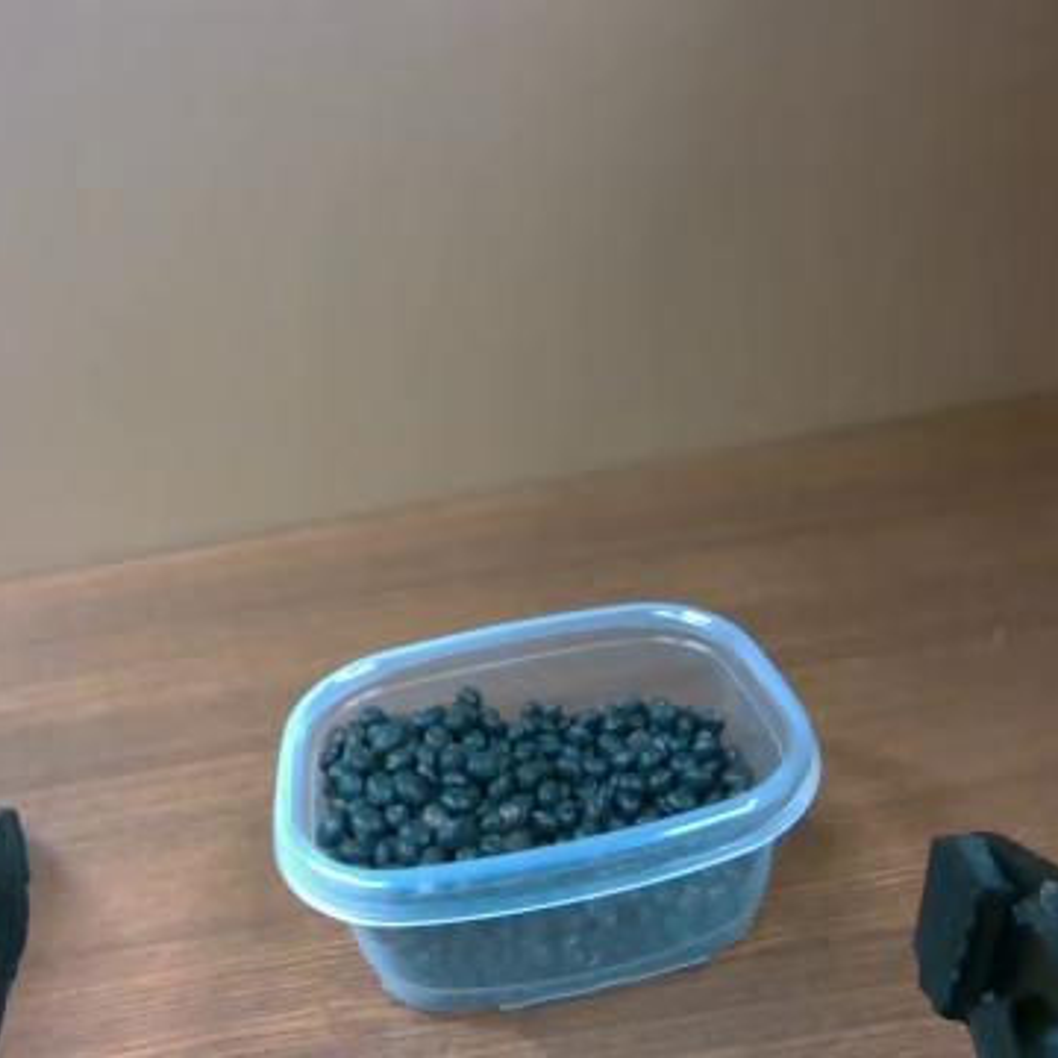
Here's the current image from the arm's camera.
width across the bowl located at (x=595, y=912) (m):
0.15
